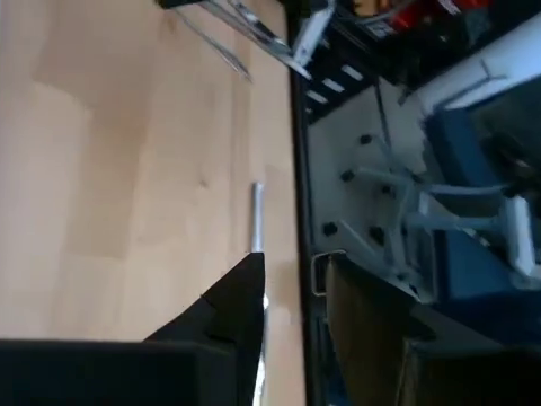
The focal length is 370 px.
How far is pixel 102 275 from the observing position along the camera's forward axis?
10.37 inches

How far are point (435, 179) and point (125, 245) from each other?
1.732 m

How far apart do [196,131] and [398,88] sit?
9.225 ft

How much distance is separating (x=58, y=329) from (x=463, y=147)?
1.830 meters

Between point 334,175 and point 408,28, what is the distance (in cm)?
127.3

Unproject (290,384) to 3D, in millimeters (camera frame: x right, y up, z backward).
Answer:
(18, -172, -344)

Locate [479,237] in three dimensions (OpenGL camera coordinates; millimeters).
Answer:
(811, -134, -1456)

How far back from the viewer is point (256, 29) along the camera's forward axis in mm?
494

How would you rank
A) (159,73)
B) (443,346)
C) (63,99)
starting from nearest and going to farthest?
(443,346)
(63,99)
(159,73)

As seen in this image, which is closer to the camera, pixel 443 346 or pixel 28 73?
pixel 443 346

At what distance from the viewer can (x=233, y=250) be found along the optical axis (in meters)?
0.351

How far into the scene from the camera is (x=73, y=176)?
0.896ft

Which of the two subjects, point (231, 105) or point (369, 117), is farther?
point (369, 117)

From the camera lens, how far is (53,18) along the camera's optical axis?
305mm

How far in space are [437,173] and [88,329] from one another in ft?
5.706

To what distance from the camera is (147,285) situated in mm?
284

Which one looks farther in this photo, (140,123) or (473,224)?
(473,224)

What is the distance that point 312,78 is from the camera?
0.692 metres

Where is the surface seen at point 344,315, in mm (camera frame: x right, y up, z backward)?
(17, -26, -86)

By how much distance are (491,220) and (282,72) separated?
936 mm

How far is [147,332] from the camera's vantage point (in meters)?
0.272

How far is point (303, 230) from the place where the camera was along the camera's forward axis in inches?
16.63

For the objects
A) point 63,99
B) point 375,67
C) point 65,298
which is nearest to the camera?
point 65,298
